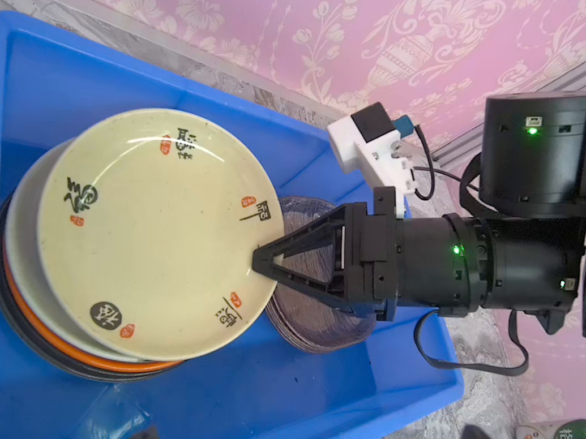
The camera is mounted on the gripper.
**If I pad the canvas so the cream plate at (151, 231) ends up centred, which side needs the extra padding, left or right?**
left

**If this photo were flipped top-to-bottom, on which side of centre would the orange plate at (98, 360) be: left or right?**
left

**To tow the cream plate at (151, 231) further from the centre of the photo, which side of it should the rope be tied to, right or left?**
left

